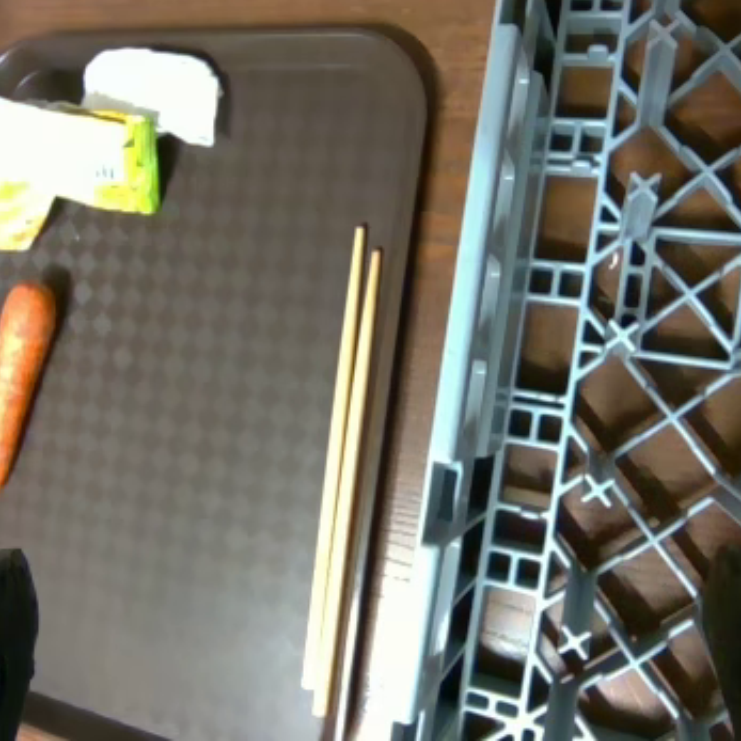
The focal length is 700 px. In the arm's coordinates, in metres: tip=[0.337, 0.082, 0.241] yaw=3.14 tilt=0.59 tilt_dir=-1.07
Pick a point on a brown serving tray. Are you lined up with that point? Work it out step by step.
Brown serving tray: at (154, 507)
Going straight down, the gripper lands at: (540, 466)
Error right in the image ≈ -0.215 m
Error up in the image ≈ -0.029 m
Image right, in the arm's axes = (cos(yaw), sin(yaw)) = (cos(3.14), sin(3.14)) = (-1.000, 0.002)
Image up, in the arm's axes = (-sin(yaw), cos(yaw)) = (-0.002, -1.000)
Move = error right × image right + error up × image up = -0.215 × (-1.000, 0.002) + (-0.029) × (-0.002, -1.000) = (0.215, 0.029) m
Target = tip + move = (0.337, 0.082) + (0.215, 0.029) = (0.552, 0.111) m
Distance to move = √(0.215² + 0.029²) = 0.217 m
Lined up (within 0.02 m)? 0.217 ≥ 0.02, so no
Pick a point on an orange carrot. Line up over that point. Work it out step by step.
Orange carrot: at (26, 332)
Going straight down, the gripper lands at: (540, 466)
Error right in the image ≈ -0.286 m
Error up in the image ≈ 0.070 m
Image right, in the arm's axes = (cos(yaw), sin(yaw)) = (cos(3.14), sin(3.14)) = (-1.000, 0.002)
Image up, in the arm's axes = (-sin(yaw), cos(yaw)) = (-0.002, -1.000)
Move = error right × image right + error up × image up = -0.286 × (-1.000, 0.002) + 0.070 × (-0.002, -1.000) = (0.286, -0.071) m
Target = tip + move = (0.337, 0.082) + (0.286, -0.071) = (0.623, 0.011) m
Distance to move = √(0.286² + (-0.071)²) = 0.295 m
Lined up before the move (within 0.02 m)? 0.295 ≥ 0.02, so no
